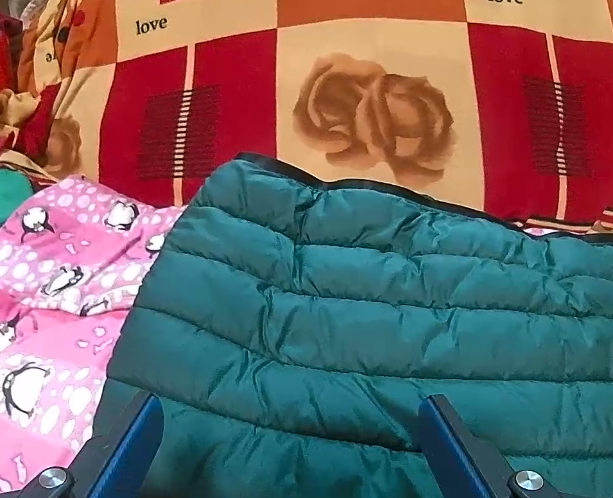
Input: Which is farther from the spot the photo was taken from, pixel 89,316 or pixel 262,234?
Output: pixel 89,316
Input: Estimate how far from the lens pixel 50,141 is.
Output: 21.2 in
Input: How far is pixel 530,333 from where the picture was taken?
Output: 6.8 in
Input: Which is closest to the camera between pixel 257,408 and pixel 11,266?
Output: pixel 257,408
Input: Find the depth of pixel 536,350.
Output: 6.5 in
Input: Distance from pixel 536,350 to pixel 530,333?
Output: 0.4 in
